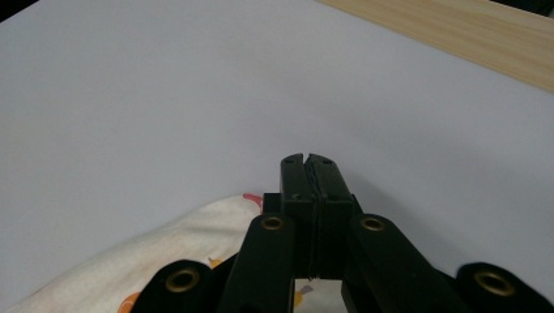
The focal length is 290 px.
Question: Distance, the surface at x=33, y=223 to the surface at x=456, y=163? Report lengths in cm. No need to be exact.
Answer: 22 centimetres

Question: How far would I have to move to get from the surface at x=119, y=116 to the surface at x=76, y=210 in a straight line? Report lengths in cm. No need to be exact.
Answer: 6 centimetres

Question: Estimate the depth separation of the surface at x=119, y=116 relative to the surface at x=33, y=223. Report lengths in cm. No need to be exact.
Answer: 3 centimetres

